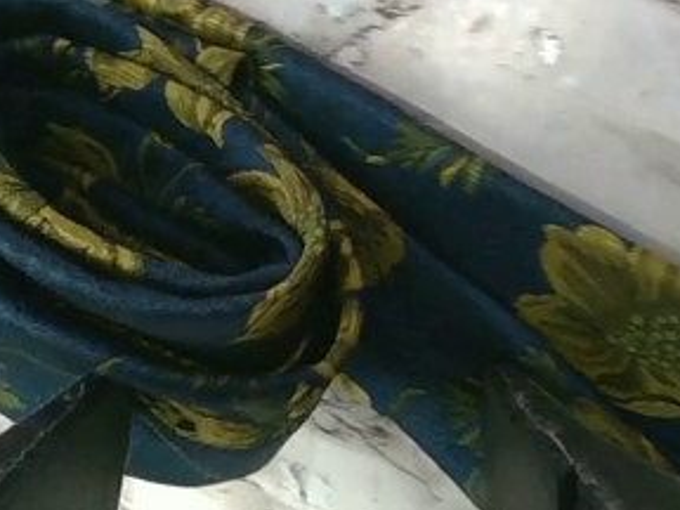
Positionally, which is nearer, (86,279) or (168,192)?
(86,279)

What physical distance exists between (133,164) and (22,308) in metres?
0.04

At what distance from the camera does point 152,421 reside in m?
0.14

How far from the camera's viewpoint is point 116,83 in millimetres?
152

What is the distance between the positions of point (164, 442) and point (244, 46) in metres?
0.06

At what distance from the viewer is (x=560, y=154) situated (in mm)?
133

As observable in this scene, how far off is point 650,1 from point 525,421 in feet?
0.18

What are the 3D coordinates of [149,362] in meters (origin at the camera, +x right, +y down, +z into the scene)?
(-0.027, 0.015, 0.133)

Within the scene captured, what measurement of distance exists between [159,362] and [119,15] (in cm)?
5.8

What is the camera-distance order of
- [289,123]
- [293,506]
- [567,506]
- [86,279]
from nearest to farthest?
[567,506] < [86,279] < [289,123] < [293,506]

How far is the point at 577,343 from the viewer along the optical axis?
0.14m

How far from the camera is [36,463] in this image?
10.3cm

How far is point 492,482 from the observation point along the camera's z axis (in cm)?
13.6

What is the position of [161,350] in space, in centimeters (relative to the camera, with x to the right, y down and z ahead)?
(-2.6, 1.4, 13.5)

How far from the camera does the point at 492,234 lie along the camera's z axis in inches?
5.43

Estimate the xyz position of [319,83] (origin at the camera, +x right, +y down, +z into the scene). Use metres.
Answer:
(-0.003, -0.027, 0.145)

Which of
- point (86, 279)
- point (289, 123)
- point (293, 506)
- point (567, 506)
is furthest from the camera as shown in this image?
point (293, 506)

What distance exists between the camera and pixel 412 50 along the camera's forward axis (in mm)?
140

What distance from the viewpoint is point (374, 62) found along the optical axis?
0.475 feet

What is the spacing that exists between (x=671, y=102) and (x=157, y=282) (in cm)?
7.4

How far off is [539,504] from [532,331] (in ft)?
0.14

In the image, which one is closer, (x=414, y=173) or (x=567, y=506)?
(x=567, y=506)

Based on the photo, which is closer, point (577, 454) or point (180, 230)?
point (577, 454)
